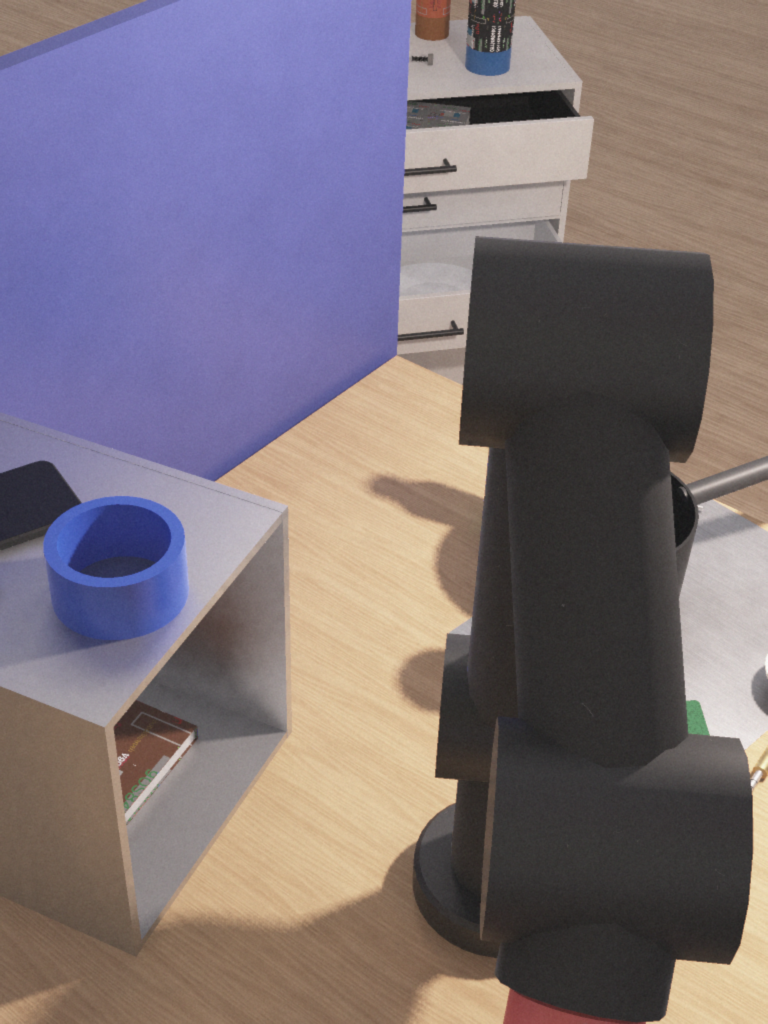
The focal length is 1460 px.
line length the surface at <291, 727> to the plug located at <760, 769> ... 0.39 metres
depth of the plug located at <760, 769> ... 1.22 metres
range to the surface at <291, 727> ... 1.25 metres
